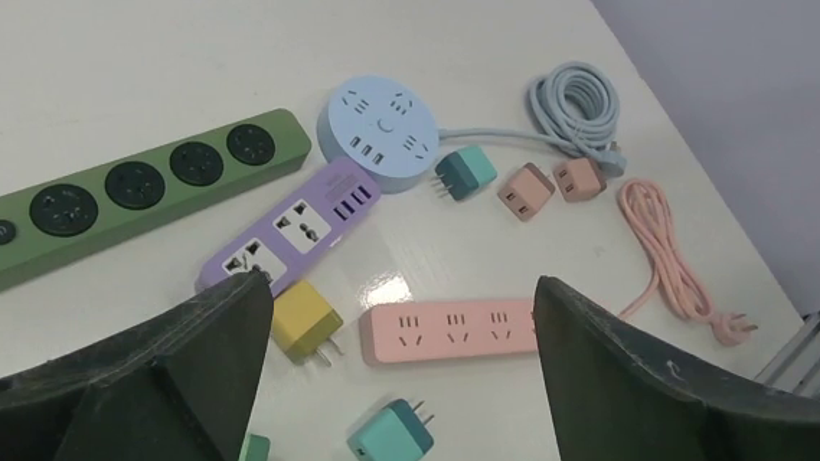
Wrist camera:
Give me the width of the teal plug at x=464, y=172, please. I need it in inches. Around 1.9in, I'd say.
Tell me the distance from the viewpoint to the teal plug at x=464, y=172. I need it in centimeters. Roughly 52.5cm from the viewpoint.
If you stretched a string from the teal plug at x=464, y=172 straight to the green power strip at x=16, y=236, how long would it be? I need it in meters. ~0.346m
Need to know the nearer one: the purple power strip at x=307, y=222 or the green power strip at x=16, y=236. I'd say the green power strip.
